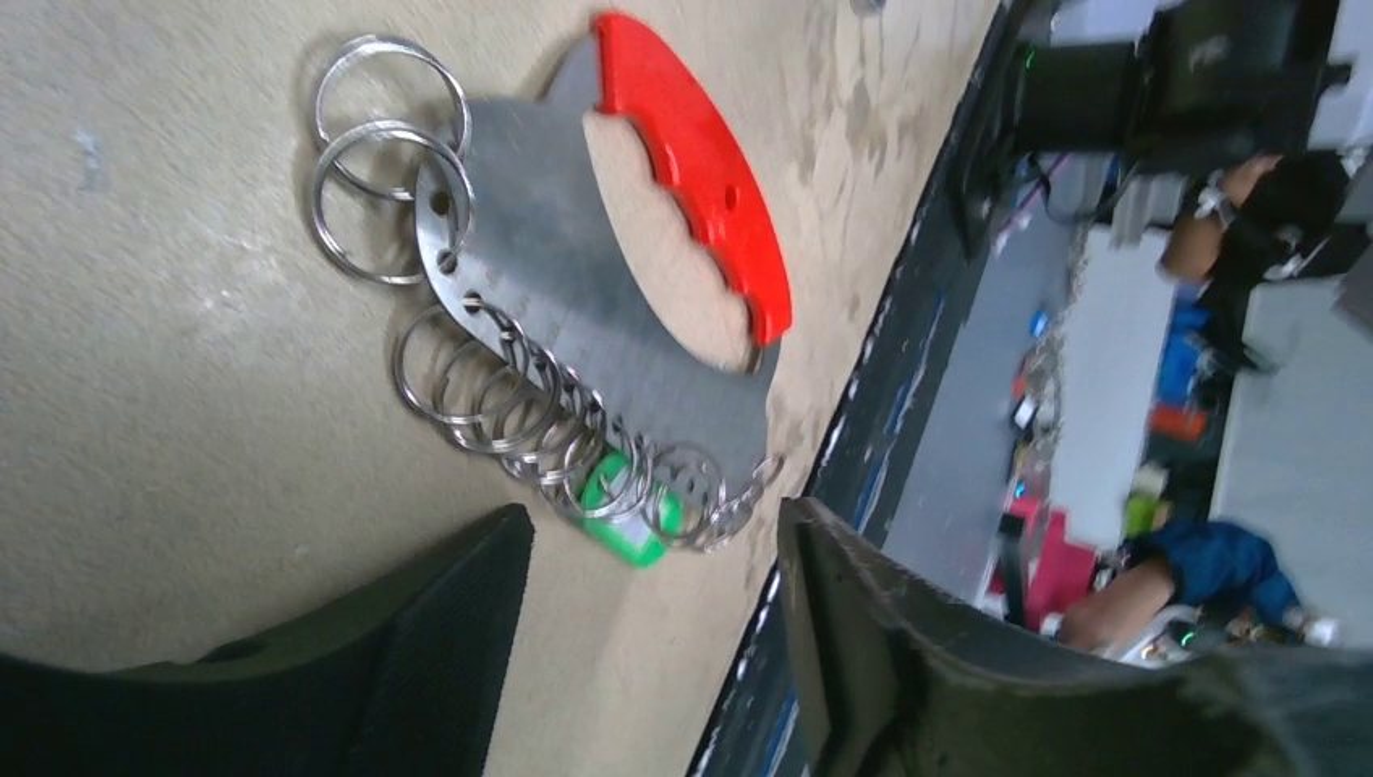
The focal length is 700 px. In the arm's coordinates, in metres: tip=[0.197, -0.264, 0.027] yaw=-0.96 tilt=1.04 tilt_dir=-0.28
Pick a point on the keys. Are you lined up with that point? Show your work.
Keys: at (551, 429)
Going straight down, the gripper lands at: (569, 476)
Error right in the picture ≈ -0.006 m
Error up in the picture ≈ 0.013 m
Picture right, in the arm's axes = (cos(yaw), sin(yaw)) = (cos(-0.96), sin(-0.96)) = (0.574, -0.819)
Picture up, in the arm's axes = (-sin(yaw), cos(yaw)) = (0.819, 0.574)
Move = error right · picture right + error up · picture up = -0.006 · (0.574, -0.819) + 0.013 · (0.819, 0.574) = (0.007, 0.012) m
New position = tip + move = (0.197, -0.264) + (0.007, 0.012) = (0.204, -0.252) m
Distance to move = √(0.007² + 0.012²) = 0.014 m
Lined up (within 0.02 m)? 0.014 < 0.02, so yes
